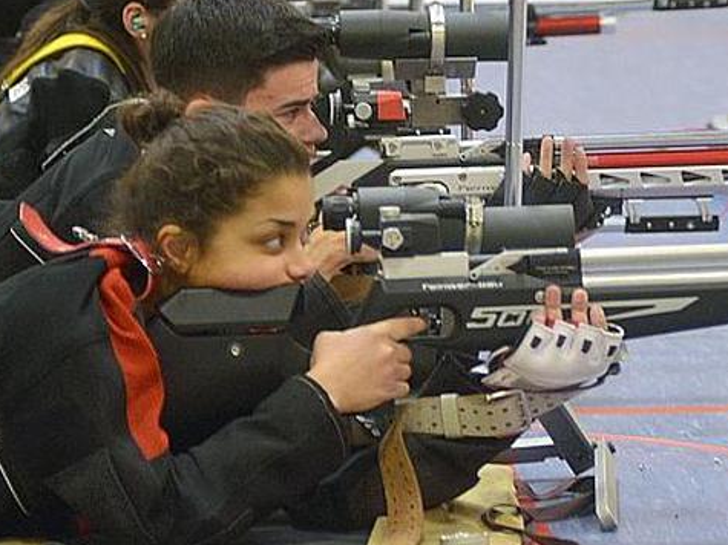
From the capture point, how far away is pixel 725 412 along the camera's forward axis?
8.51 meters

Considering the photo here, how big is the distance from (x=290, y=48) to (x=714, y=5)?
3404 millimetres

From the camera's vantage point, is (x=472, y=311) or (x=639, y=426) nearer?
(x=472, y=311)

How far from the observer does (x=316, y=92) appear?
8.01 metres

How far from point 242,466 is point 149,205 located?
410mm

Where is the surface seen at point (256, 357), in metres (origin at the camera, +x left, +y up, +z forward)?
(0.15, -0.12, 6.61)

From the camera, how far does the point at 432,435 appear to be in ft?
22.1

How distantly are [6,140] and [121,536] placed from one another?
225 centimetres

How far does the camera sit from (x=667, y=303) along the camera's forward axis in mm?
6427

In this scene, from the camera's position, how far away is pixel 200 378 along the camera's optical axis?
662 centimetres

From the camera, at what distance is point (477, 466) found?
6849mm

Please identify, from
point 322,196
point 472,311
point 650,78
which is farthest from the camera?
point 650,78

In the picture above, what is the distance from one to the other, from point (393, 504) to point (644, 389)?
228 centimetres

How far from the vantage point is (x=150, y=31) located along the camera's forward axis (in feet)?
27.1

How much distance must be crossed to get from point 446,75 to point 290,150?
66.4 inches

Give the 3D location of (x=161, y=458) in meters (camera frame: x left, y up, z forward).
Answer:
(0.27, -0.25, 6.39)

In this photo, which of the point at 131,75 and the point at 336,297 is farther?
the point at 131,75

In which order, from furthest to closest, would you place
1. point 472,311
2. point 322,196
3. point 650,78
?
point 650,78 → point 322,196 → point 472,311

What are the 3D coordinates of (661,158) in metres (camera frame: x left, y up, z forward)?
(-0.49, 0.19, 7.92)

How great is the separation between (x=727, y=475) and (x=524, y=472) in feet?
1.07

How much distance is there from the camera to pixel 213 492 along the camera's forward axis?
6.38 meters

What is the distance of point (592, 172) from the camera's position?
7797 millimetres

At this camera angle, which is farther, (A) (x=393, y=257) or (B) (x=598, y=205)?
(B) (x=598, y=205)
